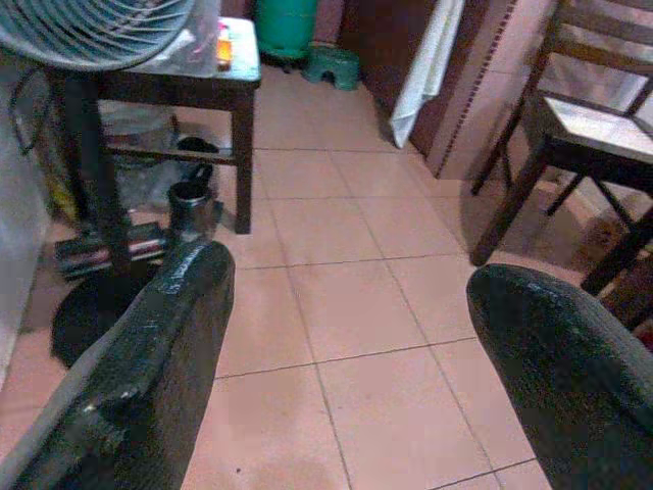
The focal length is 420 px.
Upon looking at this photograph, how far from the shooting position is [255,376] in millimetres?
818

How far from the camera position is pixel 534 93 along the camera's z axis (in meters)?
1.152

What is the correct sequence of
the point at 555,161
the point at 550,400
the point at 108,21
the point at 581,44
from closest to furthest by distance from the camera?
the point at 550,400 → the point at 108,21 → the point at 555,161 → the point at 581,44

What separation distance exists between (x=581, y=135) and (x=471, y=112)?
16.28 inches

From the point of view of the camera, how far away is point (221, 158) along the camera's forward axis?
3.009 ft

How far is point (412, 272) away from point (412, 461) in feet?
1.546

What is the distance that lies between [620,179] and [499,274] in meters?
1.088

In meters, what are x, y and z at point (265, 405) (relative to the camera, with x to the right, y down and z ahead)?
(-0.121, 0.305, 0.781)

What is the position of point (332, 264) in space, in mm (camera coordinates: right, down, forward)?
(5, 52, 1055)

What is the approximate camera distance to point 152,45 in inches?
16.72

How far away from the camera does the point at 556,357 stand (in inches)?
2.80

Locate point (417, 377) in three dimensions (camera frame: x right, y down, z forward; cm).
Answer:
(18.7, 28.4, 88.4)

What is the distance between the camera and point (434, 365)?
910mm

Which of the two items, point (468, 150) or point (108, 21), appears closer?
point (108, 21)

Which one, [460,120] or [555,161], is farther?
[460,120]

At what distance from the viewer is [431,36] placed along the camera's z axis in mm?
1310

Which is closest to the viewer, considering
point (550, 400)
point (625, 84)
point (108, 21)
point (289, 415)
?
point (550, 400)

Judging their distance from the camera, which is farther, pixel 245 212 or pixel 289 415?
pixel 245 212

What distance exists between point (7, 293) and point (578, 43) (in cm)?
145.8

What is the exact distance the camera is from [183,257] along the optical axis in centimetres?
8.2

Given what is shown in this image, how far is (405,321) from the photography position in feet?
3.210

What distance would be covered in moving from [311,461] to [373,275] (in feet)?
1.545

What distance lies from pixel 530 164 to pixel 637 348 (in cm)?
103.0
